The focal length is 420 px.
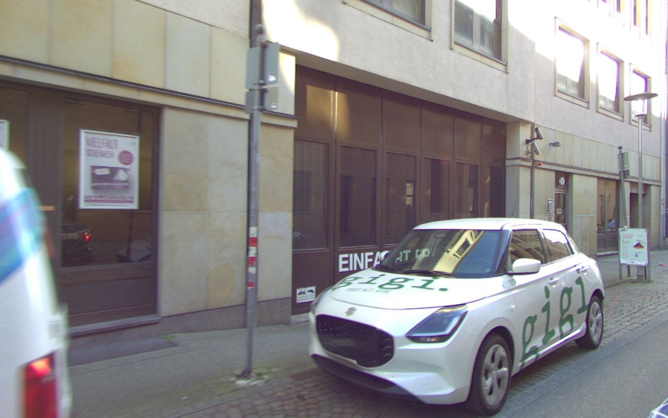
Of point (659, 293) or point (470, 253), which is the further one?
point (659, 293)

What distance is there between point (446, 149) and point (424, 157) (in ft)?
2.87

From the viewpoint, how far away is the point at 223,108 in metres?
5.64

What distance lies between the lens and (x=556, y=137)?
40.1 feet

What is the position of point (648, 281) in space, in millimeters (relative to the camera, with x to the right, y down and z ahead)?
(7265, 1616, 9724)

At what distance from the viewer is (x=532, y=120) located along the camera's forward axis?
11.5 m

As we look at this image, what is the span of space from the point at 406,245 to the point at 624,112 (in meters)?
15.2

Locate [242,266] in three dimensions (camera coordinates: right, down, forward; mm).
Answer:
(-1313, 797, 5963)

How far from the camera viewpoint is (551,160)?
39.3 feet

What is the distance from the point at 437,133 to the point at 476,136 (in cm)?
157

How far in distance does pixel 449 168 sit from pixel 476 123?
5.23 ft

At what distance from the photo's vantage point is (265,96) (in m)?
4.15

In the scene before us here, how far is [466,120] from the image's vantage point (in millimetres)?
10222

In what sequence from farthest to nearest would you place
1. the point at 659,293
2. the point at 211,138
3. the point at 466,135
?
the point at 466,135 → the point at 659,293 → the point at 211,138

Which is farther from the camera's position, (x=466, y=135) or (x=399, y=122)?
(x=466, y=135)

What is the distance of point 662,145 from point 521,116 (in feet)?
37.4

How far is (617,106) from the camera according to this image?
15221 mm

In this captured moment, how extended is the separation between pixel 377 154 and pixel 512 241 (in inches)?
179

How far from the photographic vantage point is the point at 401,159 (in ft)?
28.6

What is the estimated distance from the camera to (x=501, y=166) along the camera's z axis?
37.2 feet

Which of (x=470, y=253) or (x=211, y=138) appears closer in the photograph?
(x=470, y=253)

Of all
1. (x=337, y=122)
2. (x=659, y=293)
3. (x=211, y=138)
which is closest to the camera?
(x=211, y=138)

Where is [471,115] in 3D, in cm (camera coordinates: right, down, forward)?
(341, -222, 1034)
